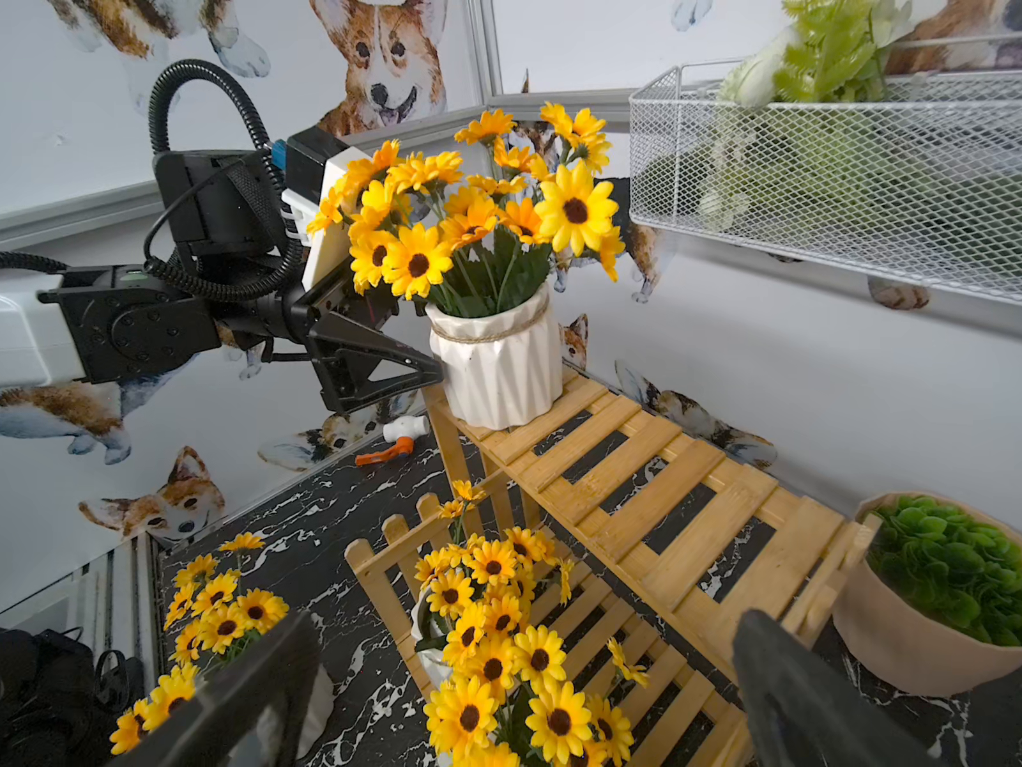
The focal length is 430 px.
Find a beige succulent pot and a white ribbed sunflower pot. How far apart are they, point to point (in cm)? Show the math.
Beige succulent pot: pixel (933, 661), depth ≈ 34.3 cm
White ribbed sunflower pot: pixel (499, 353), depth ≈ 26.8 cm
Offset across the image ≈ 41.1 cm
Depth offset = 34.3 - 26.8 = 7.5 cm
Distance = sqrt(offset across the image^2 + depth offset^2) = sqrt(41.1^2 + 7.5^2) = 41.8 cm
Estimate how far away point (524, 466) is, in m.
0.278
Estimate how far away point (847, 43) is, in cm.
28.9
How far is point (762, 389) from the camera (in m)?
0.568
